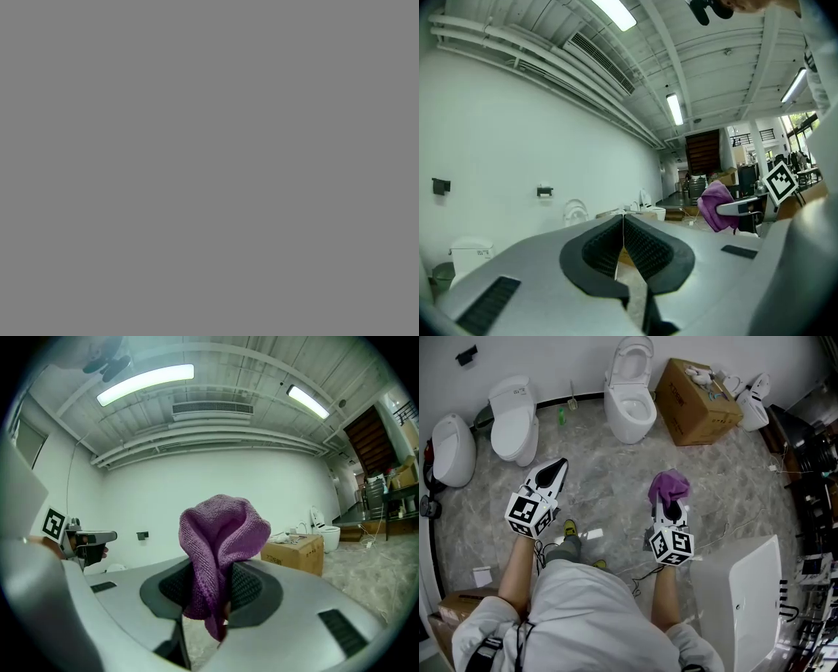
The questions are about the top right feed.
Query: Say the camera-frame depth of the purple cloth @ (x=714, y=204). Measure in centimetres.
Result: 22.9
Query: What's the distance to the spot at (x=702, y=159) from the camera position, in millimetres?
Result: 4437
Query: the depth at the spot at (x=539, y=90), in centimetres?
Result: 109.1
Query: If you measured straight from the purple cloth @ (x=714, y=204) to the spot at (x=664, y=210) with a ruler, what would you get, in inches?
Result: 110.0
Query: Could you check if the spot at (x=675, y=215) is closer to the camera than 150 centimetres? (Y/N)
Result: N
